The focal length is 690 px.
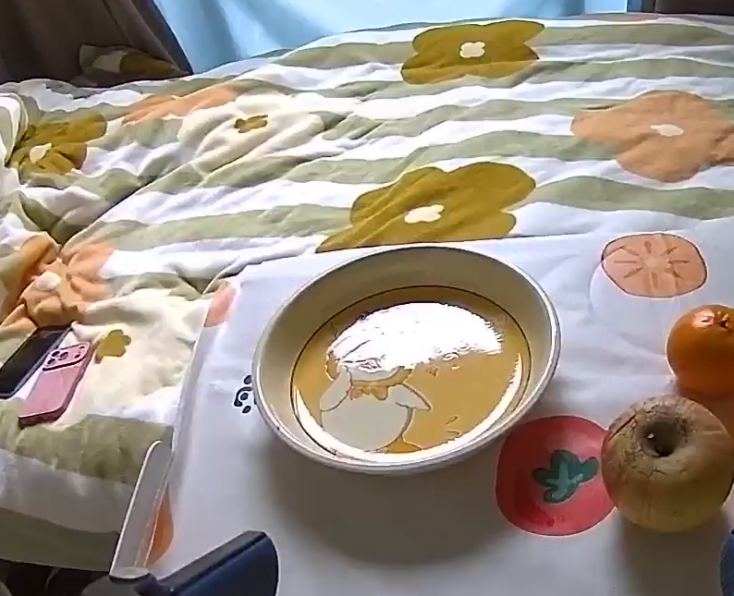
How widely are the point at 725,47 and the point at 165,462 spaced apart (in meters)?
1.249

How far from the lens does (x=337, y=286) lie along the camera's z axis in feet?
1.688

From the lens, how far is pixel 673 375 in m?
0.417

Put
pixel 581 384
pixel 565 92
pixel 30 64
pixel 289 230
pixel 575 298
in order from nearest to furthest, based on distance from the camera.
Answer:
pixel 581 384
pixel 575 298
pixel 289 230
pixel 565 92
pixel 30 64

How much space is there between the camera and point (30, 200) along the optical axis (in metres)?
1.096

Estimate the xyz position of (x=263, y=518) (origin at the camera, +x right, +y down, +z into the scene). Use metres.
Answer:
(-0.066, 0.132, 0.405)

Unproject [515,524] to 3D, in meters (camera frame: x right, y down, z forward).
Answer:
(0.081, 0.127, 0.366)

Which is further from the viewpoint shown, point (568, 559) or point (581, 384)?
point (581, 384)

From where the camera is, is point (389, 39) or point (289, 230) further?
point (389, 39)

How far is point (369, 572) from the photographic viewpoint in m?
0.364

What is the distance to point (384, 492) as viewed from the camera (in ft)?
1.311

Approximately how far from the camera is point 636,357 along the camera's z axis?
17.13 inches

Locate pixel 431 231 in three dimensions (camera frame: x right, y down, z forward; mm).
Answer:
(80, -85, 878)

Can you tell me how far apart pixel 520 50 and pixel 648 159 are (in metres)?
0.438

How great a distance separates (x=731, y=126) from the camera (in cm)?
96.6

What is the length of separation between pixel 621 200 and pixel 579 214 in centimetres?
6.9

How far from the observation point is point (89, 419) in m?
0.753

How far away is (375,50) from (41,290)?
2.618ft

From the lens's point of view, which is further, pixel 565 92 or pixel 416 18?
pixel 416 18

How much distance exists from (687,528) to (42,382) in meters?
0.794

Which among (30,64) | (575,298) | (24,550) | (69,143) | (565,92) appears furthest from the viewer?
(30,64)

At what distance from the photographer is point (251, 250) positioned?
3.132 ft

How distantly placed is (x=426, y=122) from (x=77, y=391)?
2.263 feet
